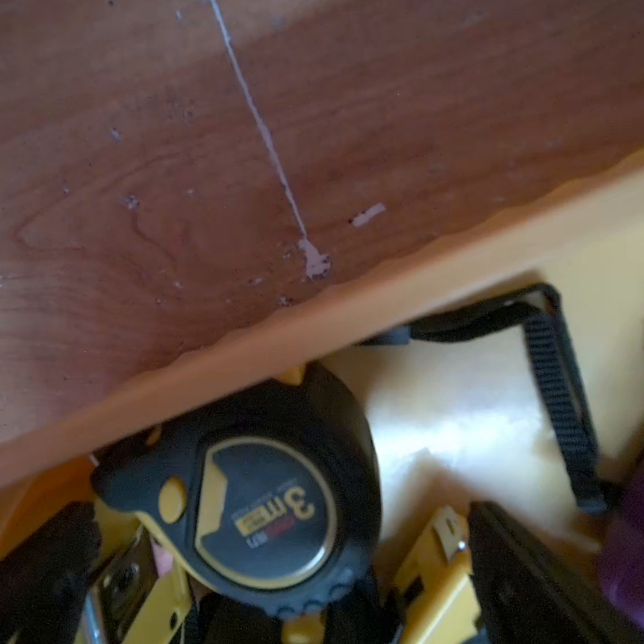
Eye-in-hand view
- Tell me how far the end effector's fingertips are from the black-and-yellow tape measure at pixel x=271, y=503. I need it in mm. No need to be exact.
- Around 9 mm
